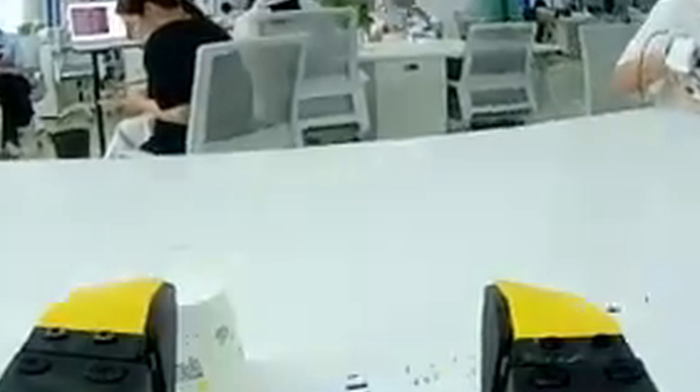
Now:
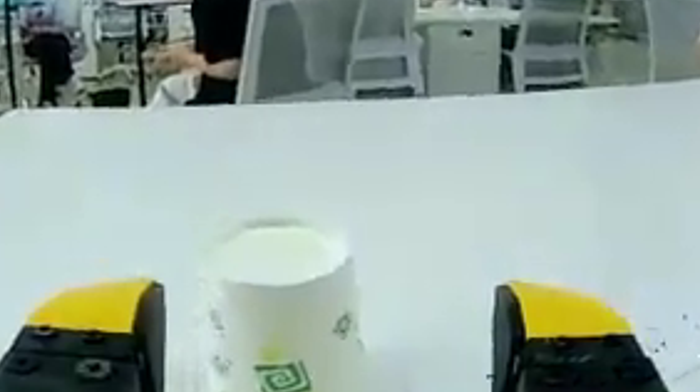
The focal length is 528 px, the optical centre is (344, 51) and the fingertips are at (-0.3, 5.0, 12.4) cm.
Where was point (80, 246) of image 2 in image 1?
[56, 285]
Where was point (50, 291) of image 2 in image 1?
[57, 297]
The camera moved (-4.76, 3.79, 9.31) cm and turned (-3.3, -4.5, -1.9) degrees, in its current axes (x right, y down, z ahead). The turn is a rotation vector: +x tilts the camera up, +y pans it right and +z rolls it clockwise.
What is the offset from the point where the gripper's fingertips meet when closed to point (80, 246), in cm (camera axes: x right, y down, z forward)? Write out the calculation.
Match in image 1: (56, 285)
Lens distortion: too large to triangulate
Depth: about 30.9 cm
Right of the camera: about -17.9 cm
Down from the camera: about 13.3 cm
From the fingertips = (right, down, depth) - fingertips = (-17.9, 13.3, 30.9) - (-0.3, 5.0, 12.4) = (-17.6, 8.3, 18.5) cm
Would the fingertips close on that exact spot? no
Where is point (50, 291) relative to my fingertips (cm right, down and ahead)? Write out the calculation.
Match in image 1: (57, 297)
Lens distortion: too large to triangulate
Depth: about 24.9 cm
Right of the camera: about -17.0 cm
Down from the camera: about 13.9 cm
From the fingertips = (right, down, depth) - fingertips = (-17.0, 13.9, 24.9) - (-0.3, 5.0, 12.4) = (-16.7, 8.9, 12.5) cm
Would the fingertips close on that exact spot? no
